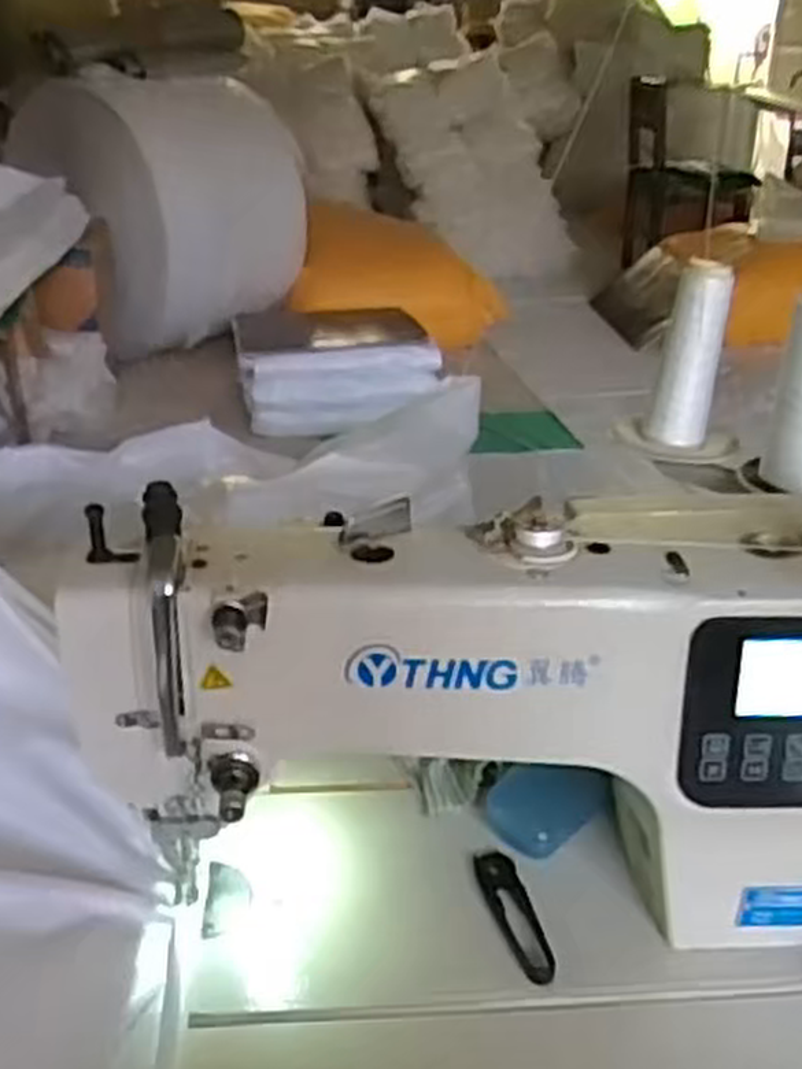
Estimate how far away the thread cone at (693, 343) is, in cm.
100.3
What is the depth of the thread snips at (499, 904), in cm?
62.5
